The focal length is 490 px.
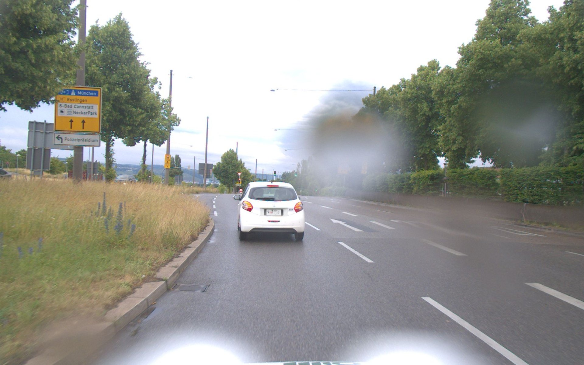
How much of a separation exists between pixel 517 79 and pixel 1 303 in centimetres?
2697

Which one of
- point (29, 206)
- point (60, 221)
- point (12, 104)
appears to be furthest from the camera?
point (12, 104)

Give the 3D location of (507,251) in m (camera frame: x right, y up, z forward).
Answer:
(5.17, -1.68, 12.07)

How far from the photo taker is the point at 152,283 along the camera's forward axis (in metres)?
6.79

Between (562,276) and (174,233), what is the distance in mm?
7610

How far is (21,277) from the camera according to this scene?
21.2ft

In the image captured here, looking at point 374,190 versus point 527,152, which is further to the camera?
point 374,190

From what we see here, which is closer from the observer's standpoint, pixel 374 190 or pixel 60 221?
pixel 60 221

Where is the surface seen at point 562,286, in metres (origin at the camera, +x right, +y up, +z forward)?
(4.14, -1.59, 7.65)

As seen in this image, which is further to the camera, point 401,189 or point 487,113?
point 401,189

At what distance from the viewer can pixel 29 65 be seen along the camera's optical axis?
1328cm

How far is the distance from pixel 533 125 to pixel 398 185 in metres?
14.0

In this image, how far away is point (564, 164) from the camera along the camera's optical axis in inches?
877

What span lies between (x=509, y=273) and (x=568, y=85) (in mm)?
17023

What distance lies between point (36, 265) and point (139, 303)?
225 centimetres

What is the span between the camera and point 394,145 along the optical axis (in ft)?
132

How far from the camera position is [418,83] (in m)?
38.2

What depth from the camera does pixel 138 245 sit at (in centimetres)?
954

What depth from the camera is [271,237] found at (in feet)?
38.5

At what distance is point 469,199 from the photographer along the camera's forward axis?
2807 cm

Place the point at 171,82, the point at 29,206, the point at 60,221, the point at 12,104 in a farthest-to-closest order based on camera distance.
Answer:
the point at 171,82, the point at 12,104, the point at 29,206, the point at 60,221

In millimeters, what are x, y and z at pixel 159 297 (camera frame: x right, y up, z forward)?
(-1767, -1449, 6302)

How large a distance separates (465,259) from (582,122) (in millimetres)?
14785
